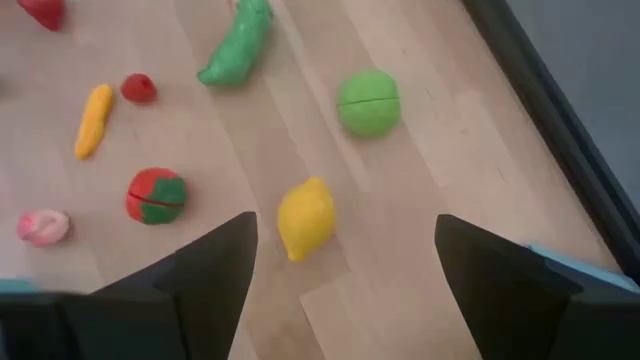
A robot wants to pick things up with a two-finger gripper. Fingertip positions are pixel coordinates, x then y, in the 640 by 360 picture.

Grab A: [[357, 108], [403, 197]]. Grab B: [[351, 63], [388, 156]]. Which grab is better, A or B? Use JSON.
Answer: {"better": "B", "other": "finger_hits_object"}

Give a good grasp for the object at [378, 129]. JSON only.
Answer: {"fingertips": [[325, 98], [410, 122]]}

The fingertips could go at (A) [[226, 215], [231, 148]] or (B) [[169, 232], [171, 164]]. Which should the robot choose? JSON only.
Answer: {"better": "B", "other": "misses"}

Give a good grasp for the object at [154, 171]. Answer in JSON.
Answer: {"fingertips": [[159, 239], [178, 159]]}

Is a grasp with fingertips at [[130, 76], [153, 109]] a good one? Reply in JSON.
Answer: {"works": true}

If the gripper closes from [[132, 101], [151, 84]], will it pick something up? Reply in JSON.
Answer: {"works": false, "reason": "too_narrow"}

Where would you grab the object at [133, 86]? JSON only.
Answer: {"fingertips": [[118, 111], [163, 72]]}

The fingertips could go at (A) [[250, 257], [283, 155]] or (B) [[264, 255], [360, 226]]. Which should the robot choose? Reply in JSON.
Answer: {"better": "B", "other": "misses"}

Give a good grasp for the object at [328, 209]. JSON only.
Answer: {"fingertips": [[289, 271], [325, 169]]}

